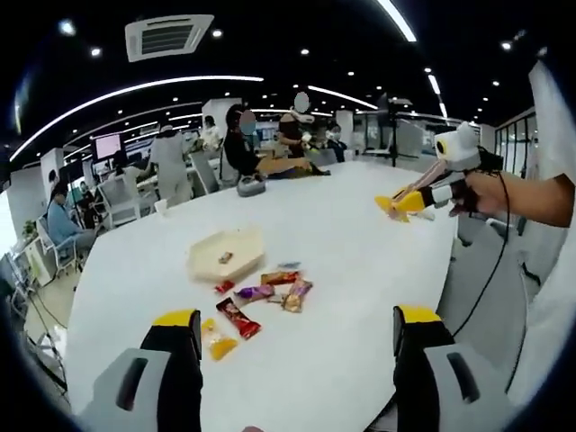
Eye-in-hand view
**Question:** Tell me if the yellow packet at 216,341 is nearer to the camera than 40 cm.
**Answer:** Yes

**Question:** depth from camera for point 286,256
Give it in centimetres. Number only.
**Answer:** 48.4

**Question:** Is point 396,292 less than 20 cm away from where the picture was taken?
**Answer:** No

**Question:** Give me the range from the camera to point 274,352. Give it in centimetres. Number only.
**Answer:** 24.9

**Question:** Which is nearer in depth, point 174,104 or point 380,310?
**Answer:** point 380,310

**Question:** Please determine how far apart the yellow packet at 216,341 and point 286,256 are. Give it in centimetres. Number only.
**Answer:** 28.1

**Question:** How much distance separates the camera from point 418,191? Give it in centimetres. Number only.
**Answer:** 24.7

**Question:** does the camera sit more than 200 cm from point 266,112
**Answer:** Yes

